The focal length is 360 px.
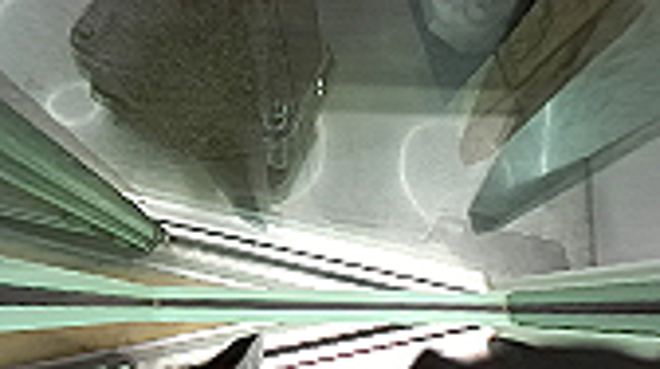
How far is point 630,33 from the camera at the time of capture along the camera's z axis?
166 millimetres

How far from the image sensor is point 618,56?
0.18 m

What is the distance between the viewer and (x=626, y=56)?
0.577ft
